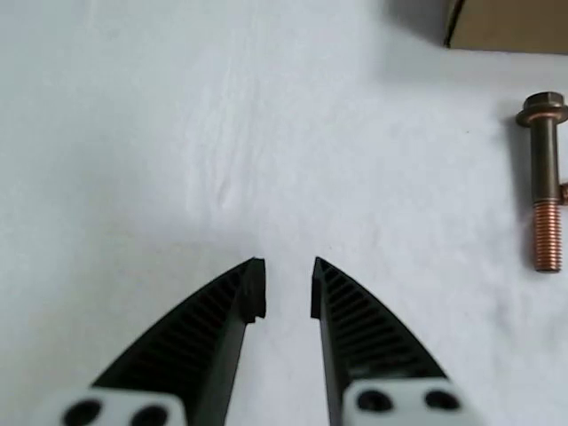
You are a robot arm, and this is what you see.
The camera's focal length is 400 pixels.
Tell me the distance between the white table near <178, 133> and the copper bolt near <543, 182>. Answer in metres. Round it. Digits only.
0.17
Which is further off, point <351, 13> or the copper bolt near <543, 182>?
point <351, 13>
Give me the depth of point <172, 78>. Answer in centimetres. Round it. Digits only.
23
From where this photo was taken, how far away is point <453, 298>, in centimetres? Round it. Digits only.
17
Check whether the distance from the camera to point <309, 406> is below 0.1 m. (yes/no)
no
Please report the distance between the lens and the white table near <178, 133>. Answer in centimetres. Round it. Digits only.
22
